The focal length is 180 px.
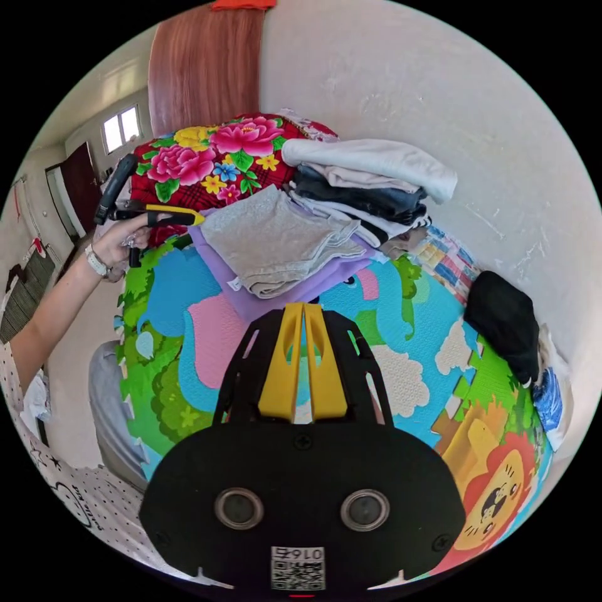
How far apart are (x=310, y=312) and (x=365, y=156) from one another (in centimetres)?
44.8

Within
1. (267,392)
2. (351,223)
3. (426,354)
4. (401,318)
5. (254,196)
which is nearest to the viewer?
(267,392)

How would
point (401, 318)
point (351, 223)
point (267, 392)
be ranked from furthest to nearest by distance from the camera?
point (351, 223)
point (401, 318)
point (267, 392)

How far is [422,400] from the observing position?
9.54 inches

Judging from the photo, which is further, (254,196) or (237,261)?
(254,196)

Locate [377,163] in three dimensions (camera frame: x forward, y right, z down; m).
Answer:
(0.312, 0.177, -0.331)

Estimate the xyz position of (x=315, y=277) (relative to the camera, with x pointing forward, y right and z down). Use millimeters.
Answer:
(332, 24, -53)

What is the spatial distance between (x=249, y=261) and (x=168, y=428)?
1.152 feet

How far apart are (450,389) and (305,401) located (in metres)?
0.287

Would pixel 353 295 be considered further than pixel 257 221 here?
No

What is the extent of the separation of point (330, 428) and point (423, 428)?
1.003ft

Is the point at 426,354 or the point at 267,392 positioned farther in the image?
the point at 426,354

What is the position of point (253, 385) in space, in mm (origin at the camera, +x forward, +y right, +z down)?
(66, -20, 33)

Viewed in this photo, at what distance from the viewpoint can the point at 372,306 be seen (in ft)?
1.195

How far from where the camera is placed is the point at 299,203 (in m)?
0.523

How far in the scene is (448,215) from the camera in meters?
0.532

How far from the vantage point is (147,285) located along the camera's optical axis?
0.368 metres

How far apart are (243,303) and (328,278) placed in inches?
7.14

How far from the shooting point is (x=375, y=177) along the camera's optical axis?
0.343 meters

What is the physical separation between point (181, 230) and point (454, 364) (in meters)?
0.839

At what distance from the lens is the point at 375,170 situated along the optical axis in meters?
0.326

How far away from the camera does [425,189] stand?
288 millimetres

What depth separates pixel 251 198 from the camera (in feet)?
1.666
